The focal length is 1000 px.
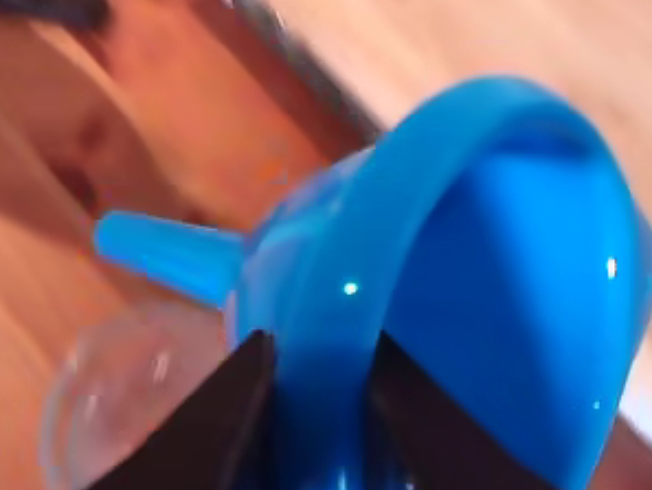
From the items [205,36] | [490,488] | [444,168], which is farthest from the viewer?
[205,36]

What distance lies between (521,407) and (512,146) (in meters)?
0.049

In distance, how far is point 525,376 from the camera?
0.577 ft

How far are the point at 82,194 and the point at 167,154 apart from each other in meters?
0.040

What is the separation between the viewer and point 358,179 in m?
0.124

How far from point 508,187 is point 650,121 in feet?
0.429

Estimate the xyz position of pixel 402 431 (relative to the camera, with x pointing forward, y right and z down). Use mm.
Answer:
(104, 8, 19)

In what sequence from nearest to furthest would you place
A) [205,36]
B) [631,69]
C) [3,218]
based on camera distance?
[631,69] → [3,218] → [205,36]

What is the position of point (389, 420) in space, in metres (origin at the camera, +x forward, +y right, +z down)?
(0.108, 0.007, 0.018)

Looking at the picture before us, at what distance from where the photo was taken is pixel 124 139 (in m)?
0.430

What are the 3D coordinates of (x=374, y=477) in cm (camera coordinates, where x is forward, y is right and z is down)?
(11.6, 0.5, 2.6)

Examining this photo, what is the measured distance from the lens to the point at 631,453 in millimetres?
381

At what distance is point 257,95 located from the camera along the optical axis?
44.2 centimetres

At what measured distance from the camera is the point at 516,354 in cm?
17.7

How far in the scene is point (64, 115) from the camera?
0.435 m

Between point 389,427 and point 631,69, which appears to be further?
point 631,69

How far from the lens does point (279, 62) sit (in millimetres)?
449

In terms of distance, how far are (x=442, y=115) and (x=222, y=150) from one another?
0.305m

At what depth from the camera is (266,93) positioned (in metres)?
0.443

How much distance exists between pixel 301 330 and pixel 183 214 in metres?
0.305

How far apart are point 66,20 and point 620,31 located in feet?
0.871

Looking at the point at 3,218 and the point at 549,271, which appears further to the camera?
the point at 3,218

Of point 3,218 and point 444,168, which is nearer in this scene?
point 444,168
